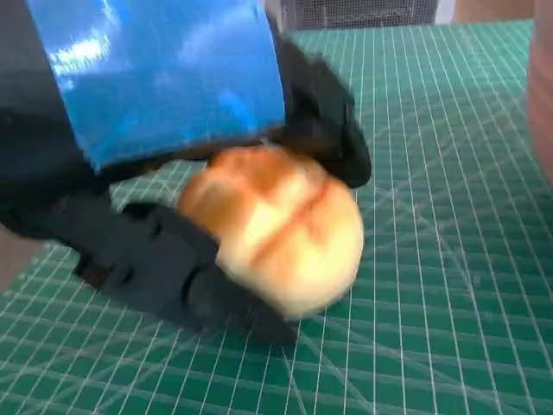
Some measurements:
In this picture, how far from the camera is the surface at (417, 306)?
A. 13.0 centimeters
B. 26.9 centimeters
A. 13.0 centimeters
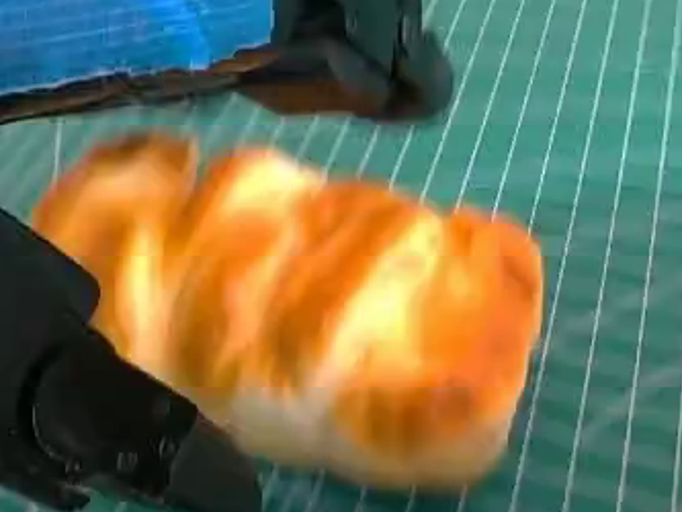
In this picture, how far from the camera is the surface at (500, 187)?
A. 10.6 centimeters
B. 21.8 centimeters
B. 21.8 centimeters
